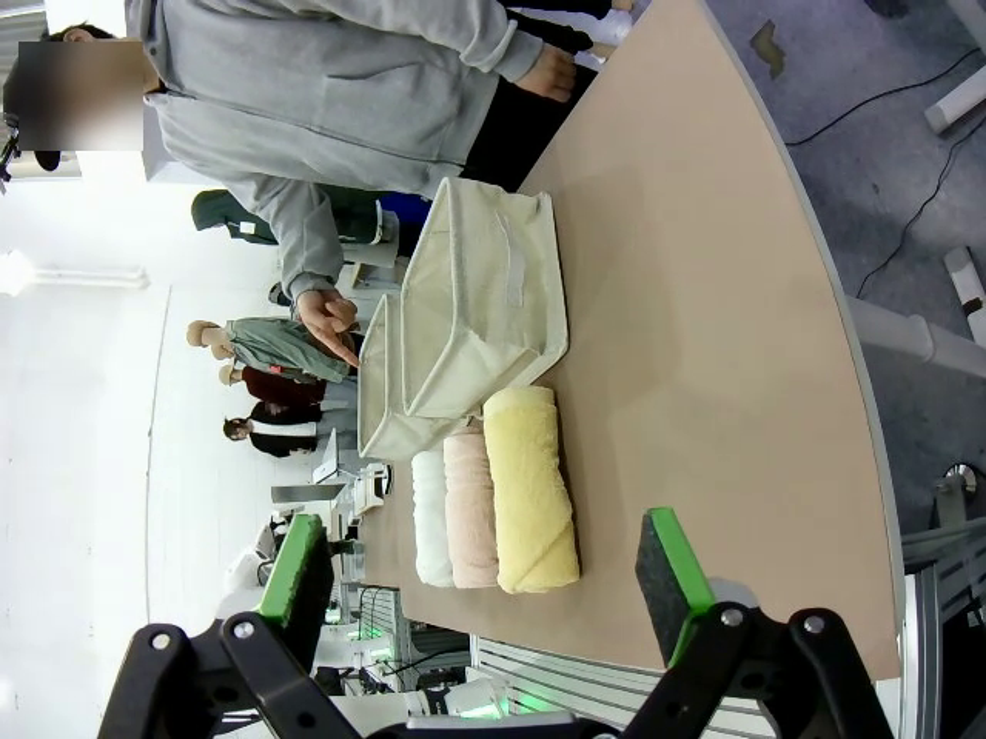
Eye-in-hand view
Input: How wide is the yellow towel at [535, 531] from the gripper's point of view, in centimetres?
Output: 7.2 cm
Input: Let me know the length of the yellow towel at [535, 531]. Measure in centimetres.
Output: 20.7 cm
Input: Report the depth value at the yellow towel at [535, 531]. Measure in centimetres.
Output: 53.2 cm
